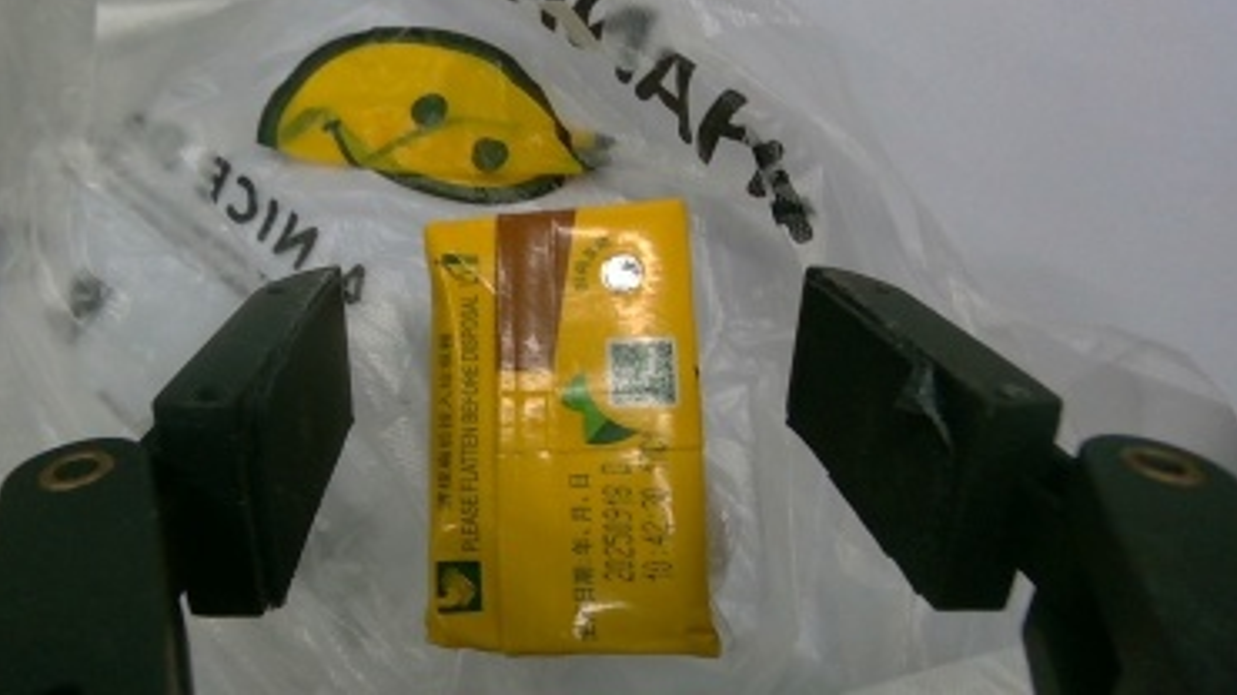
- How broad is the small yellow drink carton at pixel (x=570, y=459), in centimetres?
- Somewhere near 3.9 cm.
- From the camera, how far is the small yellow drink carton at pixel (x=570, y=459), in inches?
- Roughly 4.1 in from the viewpoint.
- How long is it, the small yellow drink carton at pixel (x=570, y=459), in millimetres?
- Probably 63 mm.
